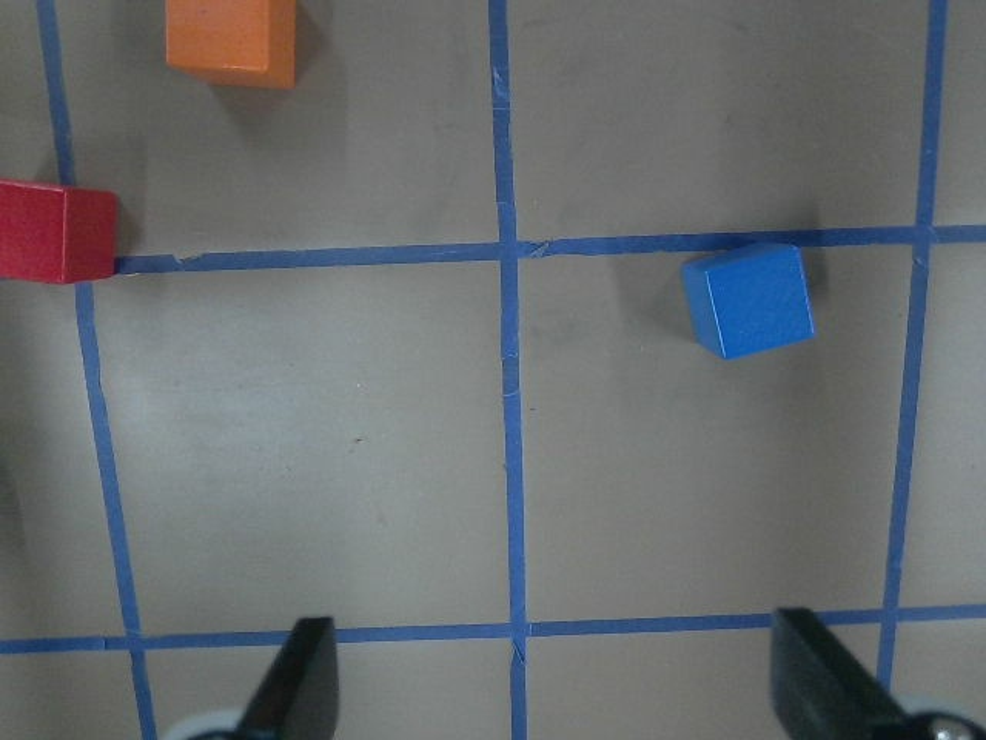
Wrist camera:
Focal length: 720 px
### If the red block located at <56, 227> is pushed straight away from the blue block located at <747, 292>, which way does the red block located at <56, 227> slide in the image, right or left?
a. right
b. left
b

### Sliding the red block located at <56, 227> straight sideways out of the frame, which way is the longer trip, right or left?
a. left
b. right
b

